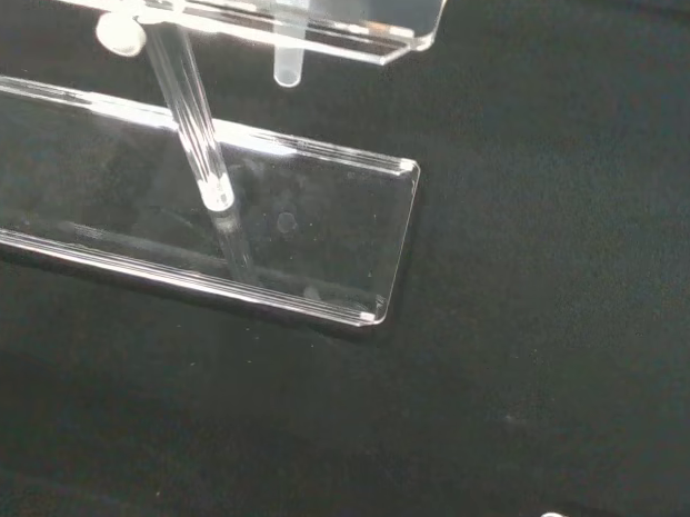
distance from camera to the surface at (70,234) (inches) ... 13.9
camera depth of the surface at (105,269) (inches) ... 13.5
camera-to-surface at (562,156) distance (inches) ... 14.8
